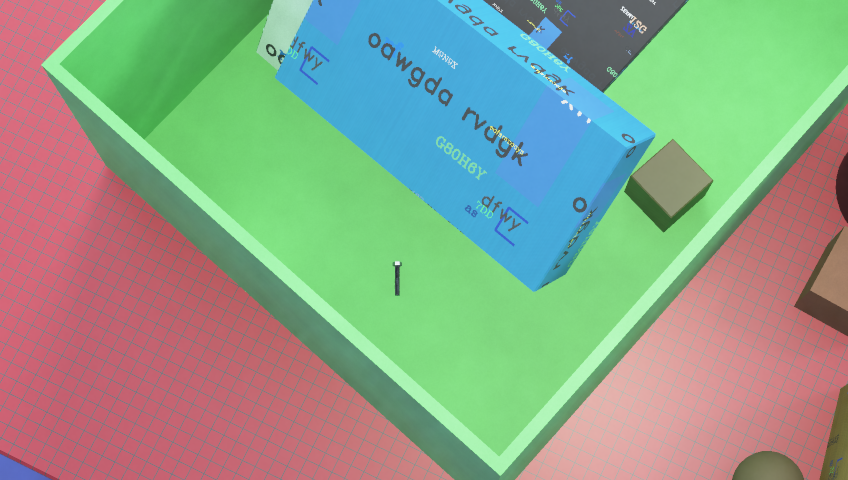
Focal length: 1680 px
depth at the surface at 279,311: 91.6 centimetres
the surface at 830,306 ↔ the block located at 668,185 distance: 11.2 centimetres
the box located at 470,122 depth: 81.7 centimetres
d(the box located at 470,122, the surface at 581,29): 7.9 centimetres
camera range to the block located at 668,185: 94.5 centimetres
